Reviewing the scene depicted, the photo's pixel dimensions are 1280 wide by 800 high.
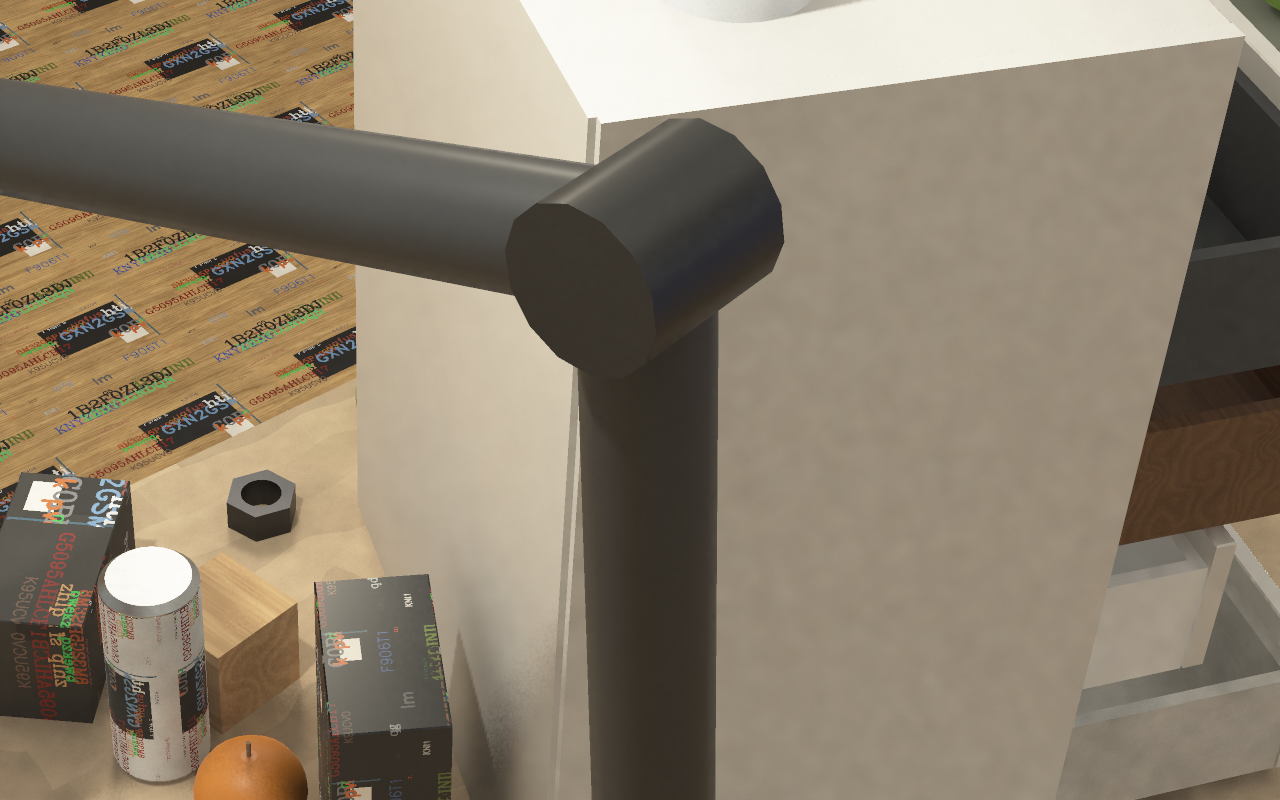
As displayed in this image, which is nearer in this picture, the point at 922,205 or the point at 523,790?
the point at 922,205

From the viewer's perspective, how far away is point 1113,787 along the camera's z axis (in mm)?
1398

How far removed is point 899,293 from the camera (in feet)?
3.549

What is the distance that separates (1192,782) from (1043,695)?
176 mm

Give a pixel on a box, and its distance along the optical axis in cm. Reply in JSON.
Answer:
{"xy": [381, 691], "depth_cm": 124.0}

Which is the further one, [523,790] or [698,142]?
[523,790]

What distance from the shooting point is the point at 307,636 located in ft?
4.872

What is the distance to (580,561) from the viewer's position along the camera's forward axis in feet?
3.674

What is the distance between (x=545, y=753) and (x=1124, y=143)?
0.399m

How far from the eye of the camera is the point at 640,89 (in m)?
0.994

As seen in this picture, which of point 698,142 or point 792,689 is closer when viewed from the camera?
point 698,142

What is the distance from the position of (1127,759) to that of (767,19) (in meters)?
0.538

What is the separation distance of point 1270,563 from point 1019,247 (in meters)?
0.576

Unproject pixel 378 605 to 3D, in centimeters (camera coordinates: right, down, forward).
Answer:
(-13.3, 10.4, 128.6)

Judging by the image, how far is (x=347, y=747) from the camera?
1.222 meters

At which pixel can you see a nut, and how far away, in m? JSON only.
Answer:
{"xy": [261, 494], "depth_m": 1.565}

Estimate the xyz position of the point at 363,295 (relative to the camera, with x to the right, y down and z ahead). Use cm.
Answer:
(-15.8, -6.0, 145.2)

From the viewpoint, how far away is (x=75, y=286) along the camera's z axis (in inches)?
128.31

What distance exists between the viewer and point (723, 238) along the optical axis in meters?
0.764
